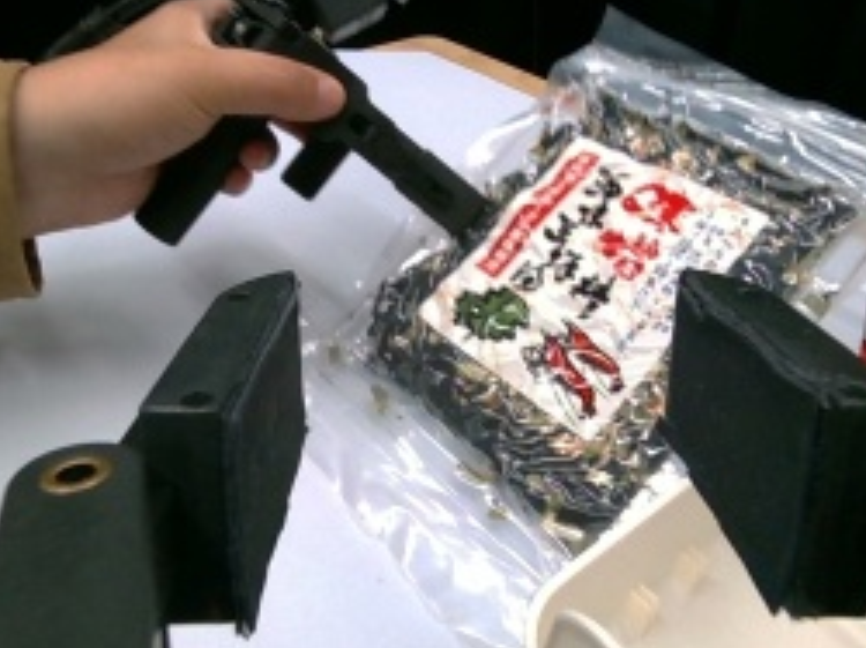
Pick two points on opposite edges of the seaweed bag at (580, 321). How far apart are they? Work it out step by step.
True size ≈ 20.0 cm
Edge pixels: (471, 456), (766, 93)
Apparent size = √((766 − 471)² + (456 − 93)²) = 468 px
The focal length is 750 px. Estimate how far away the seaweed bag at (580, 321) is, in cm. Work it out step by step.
Distance from the camera = focal length × true size ÷ apparent size = 750 × 20.0 ÷ 468 = 32.1 cm
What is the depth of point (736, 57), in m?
1.581
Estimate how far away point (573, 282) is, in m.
0.321
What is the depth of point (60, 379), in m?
0.340
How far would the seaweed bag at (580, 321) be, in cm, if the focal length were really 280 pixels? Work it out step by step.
Distance from the camera = focal length × true size ÷ apparent size = 280 × 20.0 ÷ 468 = 12.0 cm
